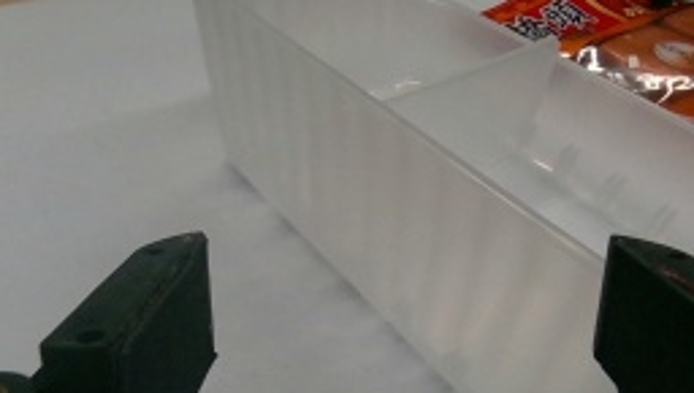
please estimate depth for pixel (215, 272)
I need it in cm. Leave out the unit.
23.4
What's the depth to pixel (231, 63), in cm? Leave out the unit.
23.2
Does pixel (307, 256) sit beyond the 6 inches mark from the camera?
Yes
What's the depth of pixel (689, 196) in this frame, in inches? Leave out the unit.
9.8
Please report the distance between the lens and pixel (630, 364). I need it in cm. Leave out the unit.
9.0
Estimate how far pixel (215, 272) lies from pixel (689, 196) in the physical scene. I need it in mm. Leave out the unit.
201
